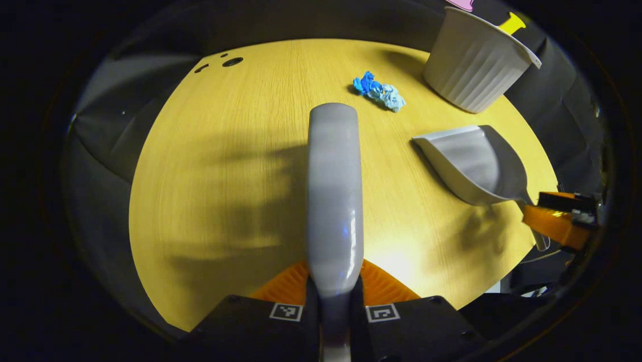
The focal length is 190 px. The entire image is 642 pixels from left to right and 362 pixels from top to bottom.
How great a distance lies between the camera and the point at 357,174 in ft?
0.374

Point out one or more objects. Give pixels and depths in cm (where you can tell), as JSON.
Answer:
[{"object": "yellow desktop", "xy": [228, 156], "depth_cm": 20.2}, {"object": "ribbed grey garbage bin", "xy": [474, 62]}, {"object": "small grey broom", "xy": [334, 196], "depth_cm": 10.6}, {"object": "dustpan", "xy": [474, 162], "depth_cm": 21.4}]

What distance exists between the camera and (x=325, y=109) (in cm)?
12.7

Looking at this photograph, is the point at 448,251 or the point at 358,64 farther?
the point at 358,64

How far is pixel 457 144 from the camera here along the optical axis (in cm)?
22.8

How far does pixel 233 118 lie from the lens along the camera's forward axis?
0.757 ft

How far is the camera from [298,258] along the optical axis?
159 mm

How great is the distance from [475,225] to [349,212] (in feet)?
0.686

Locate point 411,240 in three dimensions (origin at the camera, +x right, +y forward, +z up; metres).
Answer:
(0.097, 0.170, -0.074)

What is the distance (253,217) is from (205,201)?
0.217ft

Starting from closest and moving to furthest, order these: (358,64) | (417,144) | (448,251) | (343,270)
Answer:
1. (343,270)
2. (448,251)
3. (417,144)
4. (358,64)

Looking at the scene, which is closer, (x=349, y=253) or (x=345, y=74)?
(x=349, y=253)

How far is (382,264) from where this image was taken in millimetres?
160

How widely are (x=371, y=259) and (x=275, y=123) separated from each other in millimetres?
217

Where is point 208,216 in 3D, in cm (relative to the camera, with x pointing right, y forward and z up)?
(-12.5, 17.2, -4.5)

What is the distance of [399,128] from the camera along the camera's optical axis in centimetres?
23.9

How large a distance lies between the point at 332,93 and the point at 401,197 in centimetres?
20.8

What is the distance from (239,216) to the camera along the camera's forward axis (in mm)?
173
